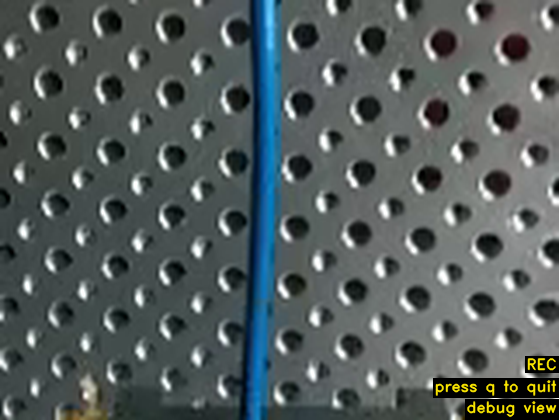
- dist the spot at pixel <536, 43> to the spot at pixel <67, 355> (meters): 0.186
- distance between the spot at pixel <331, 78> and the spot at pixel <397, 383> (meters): 0.103
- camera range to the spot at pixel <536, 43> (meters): 0.302
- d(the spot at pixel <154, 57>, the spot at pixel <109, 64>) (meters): 0.015
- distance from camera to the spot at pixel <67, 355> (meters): 0.363
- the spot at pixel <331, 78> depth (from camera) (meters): 0.318
